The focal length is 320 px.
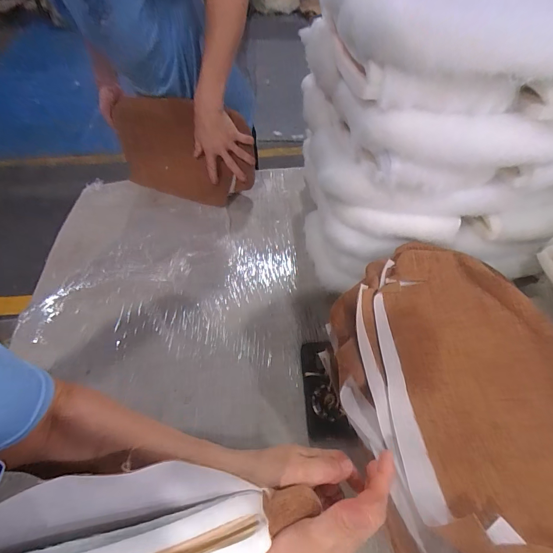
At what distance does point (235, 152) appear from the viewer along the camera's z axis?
2.568ft

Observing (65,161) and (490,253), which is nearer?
(490,253)

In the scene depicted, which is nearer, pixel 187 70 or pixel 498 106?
pixel 498 106

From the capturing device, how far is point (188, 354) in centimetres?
62.3

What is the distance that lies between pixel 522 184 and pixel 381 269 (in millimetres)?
246

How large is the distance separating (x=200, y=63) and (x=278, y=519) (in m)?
0.82

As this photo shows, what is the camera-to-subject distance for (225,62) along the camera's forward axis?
0.76 m

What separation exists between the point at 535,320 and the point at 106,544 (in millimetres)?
582

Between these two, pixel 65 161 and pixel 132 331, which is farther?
pixel 65 161

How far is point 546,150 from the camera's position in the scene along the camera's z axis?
1.406ft

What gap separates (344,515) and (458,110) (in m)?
0.47

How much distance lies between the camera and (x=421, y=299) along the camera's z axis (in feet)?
1.62

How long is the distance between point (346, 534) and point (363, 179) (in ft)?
1.48

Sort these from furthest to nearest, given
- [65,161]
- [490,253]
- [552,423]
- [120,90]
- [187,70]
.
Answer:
[65,161] > [120,90] > [187,70] > [490,253] > [552,423]

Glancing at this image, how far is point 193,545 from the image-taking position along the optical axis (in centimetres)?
27.7

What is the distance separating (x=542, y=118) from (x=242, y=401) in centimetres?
59.5

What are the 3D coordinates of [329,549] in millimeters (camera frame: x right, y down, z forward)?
(45, 229, 270)

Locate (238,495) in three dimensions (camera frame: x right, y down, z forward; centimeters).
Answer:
(-3.5, 20.1, 29.5)

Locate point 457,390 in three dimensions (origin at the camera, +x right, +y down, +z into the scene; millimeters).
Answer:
(249, 156, 443)

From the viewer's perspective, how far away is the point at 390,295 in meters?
0.49

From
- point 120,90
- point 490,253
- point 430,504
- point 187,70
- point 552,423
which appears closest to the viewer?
point 430,504

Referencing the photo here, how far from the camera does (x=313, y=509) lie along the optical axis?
29.4 cm

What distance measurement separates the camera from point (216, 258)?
753 mm
